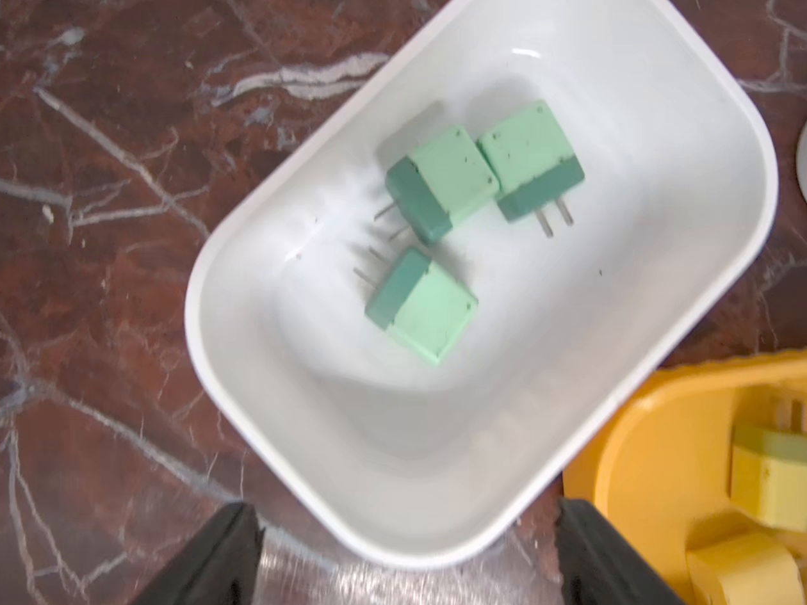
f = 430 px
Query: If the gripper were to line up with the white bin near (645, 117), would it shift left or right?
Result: Right.
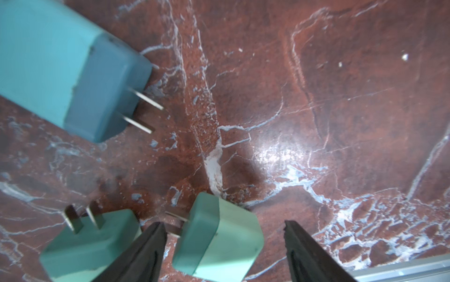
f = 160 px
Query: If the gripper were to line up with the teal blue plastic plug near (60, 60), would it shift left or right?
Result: Left.
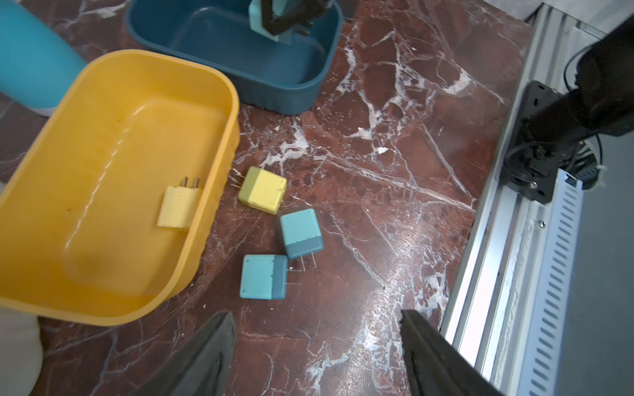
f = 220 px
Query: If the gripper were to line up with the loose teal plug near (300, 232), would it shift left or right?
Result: Left.
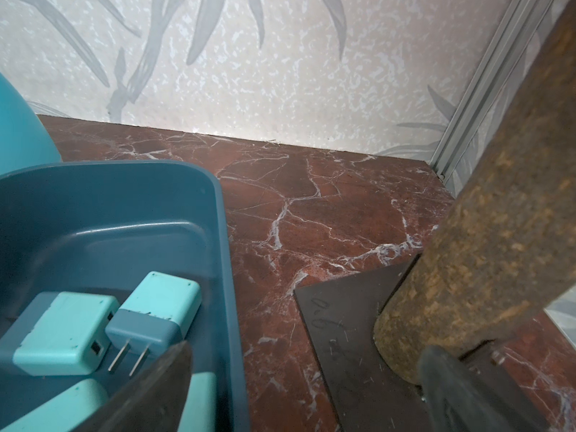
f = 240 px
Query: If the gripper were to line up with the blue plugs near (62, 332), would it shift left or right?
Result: Left.
